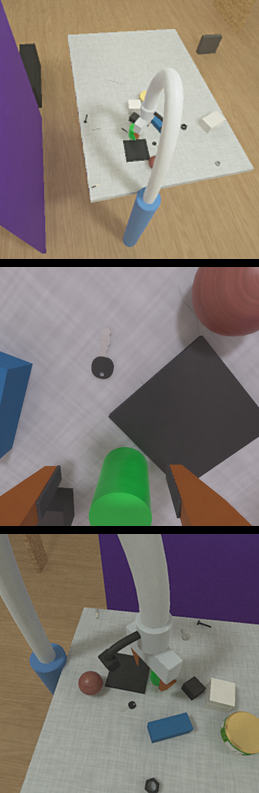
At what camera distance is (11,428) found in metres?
0.174

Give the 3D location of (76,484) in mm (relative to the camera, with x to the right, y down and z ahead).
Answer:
(-53, 88, 200)

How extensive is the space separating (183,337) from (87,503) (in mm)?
185

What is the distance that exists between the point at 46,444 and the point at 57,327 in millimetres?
106

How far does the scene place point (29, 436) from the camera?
0.187 meters

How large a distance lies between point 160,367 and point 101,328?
5.7cm

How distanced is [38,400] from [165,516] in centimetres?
17.2

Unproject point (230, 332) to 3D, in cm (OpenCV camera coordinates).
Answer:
(6.1, -3.9, 11.9)

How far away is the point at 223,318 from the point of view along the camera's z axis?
0.364 ft

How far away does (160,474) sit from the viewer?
0.193 metres

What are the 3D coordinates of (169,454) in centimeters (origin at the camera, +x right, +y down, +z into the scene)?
(3.5, 5.2, 17.8)

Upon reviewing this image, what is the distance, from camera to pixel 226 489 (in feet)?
0.637

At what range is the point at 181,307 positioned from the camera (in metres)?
0.151

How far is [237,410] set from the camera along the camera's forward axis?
0.164 m

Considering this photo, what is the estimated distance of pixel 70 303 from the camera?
15.4 cm

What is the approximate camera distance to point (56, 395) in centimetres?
17.5

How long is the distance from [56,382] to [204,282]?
0.430ft
